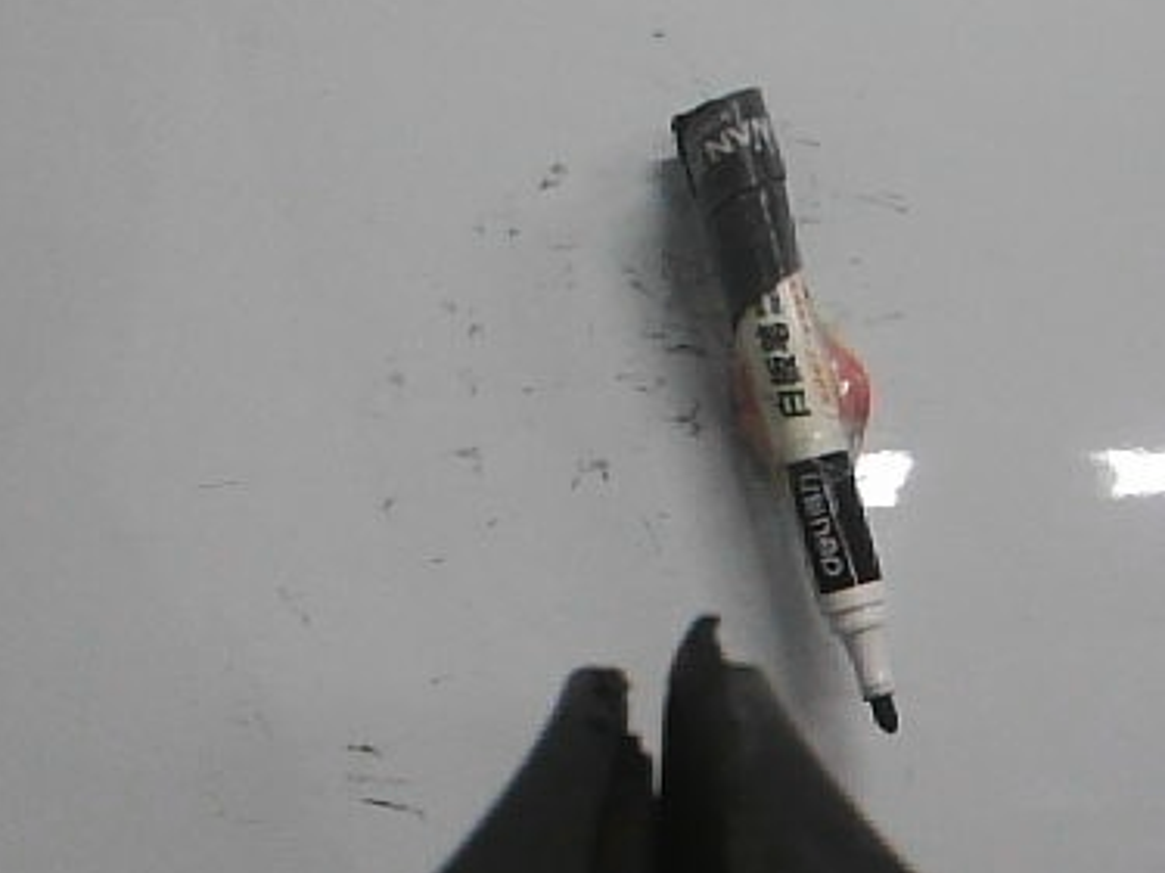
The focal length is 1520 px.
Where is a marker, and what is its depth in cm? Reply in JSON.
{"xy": [784, 355], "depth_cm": 31.8}
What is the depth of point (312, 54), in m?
0.356
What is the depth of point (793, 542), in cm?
34.5
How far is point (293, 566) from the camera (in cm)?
34.7
